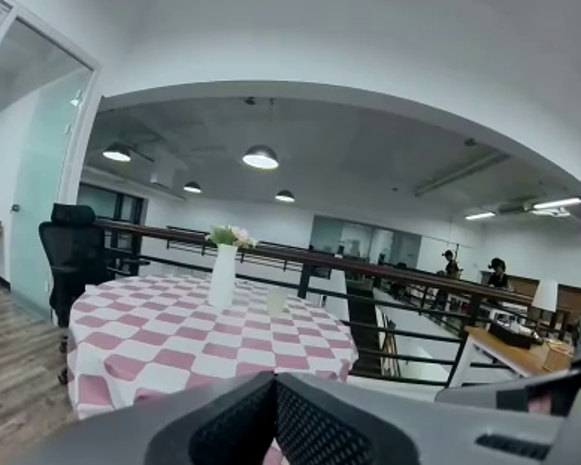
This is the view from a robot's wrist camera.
Which sits closer to the camera, the point at (x=81, y=402) or the point at (x=284, y=63), in this frame? The point at (x=81, y=402)
Which sits closer to the camera, the point at (x=372, y=217) or the point at (x=154, y=109), in this frame? The point at (x=154, y=109)
Which sits closer to the camera, the point at (x=389, y=319) or the point at (x=114, y=347), in this frame? The point at (x=114, y=347)
How far off is the point at (x=286, y=175) from whoever took this picture? No need to be exact. 607 centimeters
Tell me how far it is between the point at (x=286, y=175) and the point at (x=372, y=217). No need to be exact. 256 centimeters
Could you tell me how far apart the point at (x=154, y=109) and the point at (x=81, y=402) really are? No need to be exact. 507 centimeters
Compute the norm of the vector from the point at (x=389, y=319) to the point at (x=284, y=63). No need to be exact. 579 centimeters
